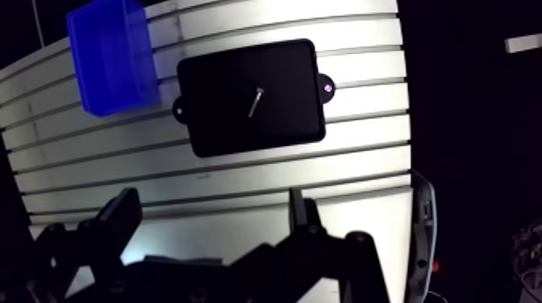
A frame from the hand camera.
**How far back from the lens is point [148, 76]? I need it in cm. Round it. Tell me briefly.**
About 41 cm from the camera.

**How distant is point [268, 80] from point [394, 134]? I need it in cm. Round it. Answer in a sentence.**
It comes to 21 cm.

**In this picture, how far from the camera is point [121, 27]? I need it in cm. Round it. Answer in a sentence.**
I'd estimate 42 cm.

**Determine the distance from point [477, 183] to point [414, 251]. I need it in cm. Round it. Tell me briefly.**
About 128 cm apart.

